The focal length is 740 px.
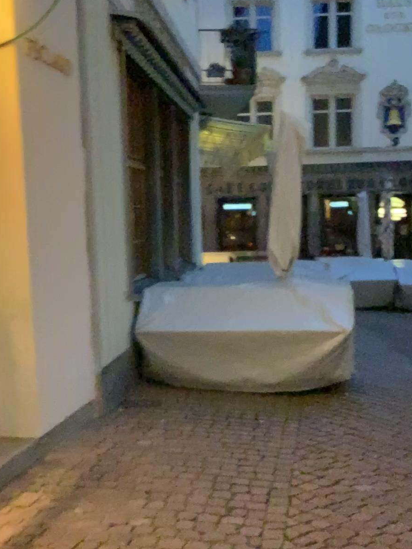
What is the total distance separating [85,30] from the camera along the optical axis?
493 cm

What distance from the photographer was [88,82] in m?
4.99

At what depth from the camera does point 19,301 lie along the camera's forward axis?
4.34m

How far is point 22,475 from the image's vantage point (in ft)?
13.0

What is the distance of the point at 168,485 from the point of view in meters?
3.91

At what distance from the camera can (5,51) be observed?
4230 mm

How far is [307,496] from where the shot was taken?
380cm

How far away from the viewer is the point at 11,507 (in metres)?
3.55
